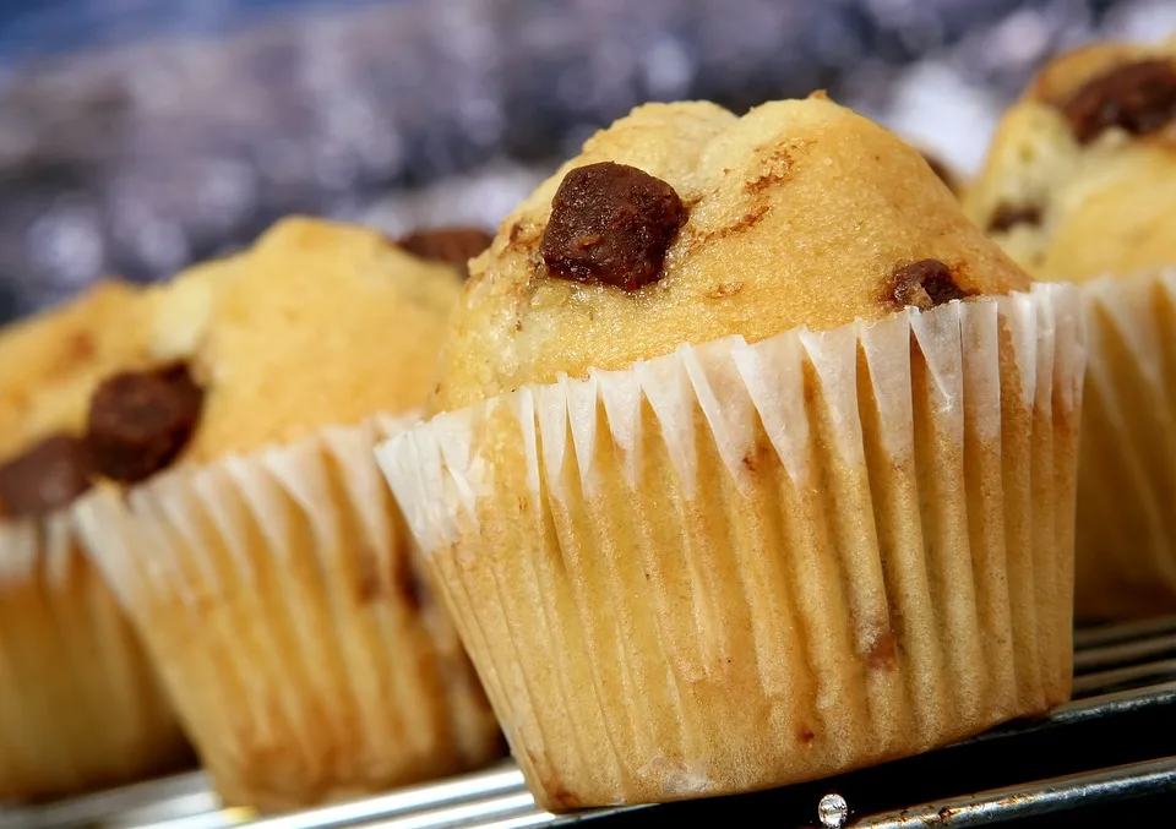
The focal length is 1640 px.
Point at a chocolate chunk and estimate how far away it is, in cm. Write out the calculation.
Pixel: (611, 225)
Endpoints: (539, 247), (682, 206)
Size in the image = sqrt((682 - 539)^2 + (247 - 206)^2) = 149 px
Real size: about 1.4 cm
Depth = focal length * real size / size in the image = 1640 * 1.4 / 149 = 15.4 cm
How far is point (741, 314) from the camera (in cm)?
15.1
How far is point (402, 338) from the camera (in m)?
0.199
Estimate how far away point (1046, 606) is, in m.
0.158
